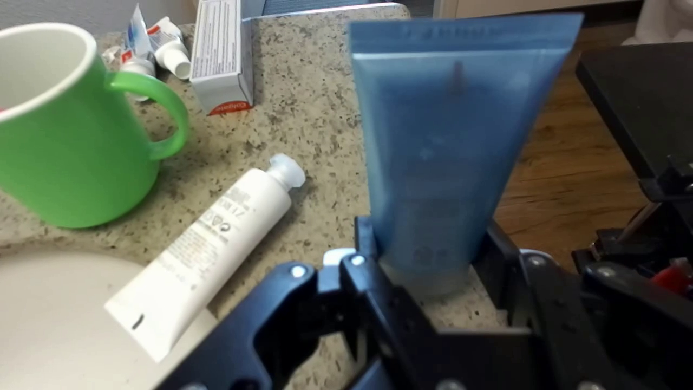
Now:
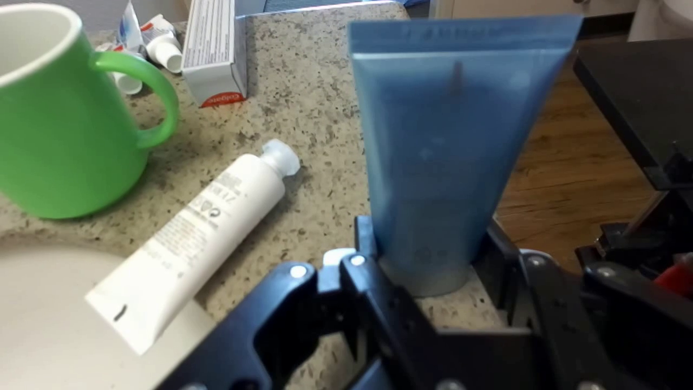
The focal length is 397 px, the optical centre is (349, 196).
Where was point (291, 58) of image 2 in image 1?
[296, 64]
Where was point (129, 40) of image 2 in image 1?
[137, 46]
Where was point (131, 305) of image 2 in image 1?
[148, 315]
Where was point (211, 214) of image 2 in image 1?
[221, 229]
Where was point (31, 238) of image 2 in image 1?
[50, 245]
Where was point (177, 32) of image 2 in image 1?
[184, 36]
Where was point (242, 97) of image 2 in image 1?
[249, 105]
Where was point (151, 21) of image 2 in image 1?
[158, 24]
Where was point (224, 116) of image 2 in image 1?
[232, 124]
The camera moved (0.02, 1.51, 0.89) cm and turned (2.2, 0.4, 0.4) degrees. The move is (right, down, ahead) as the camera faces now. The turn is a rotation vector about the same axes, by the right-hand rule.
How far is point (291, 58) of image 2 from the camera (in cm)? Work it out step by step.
Same point in image 1: (296, 64)
Lens distortion: small
Without the rotation = (296, 64) rotated by (-2.2, -0.4, -0.4) degrees = (293, 81)
Disparity in y = 81 − 58 = 23 px
Pixels from centre = 81 − 196 = -115 px
Depth = (focal length × move down − pixels from centre × move ahead) / disparity = (397 × 1.51 − (-115) × 0.89) / 23 = (599.47 − (-102.35)) / 23 = 701.82 / 23 = 30.5 cm
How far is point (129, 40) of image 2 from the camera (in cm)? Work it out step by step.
Same point in image 1: (137, 46)
Lens distortion: small
Without the rotation = (137, 46) rotated by (-2.2, -0.4, -0.4) degrees = (135, 64)
Disparity in y = 64 − 40 = 24 px
Pixels from centre = 64 − 196 = -132 px
Depth = (focal length × move down − pixels from centre × move ahead) / disparity = (397 × 1.51 − (-132) × 0.89) / 24 = (599.47 − (-117.48)) / 24 = 716.95 / 24 = 29.9 cm
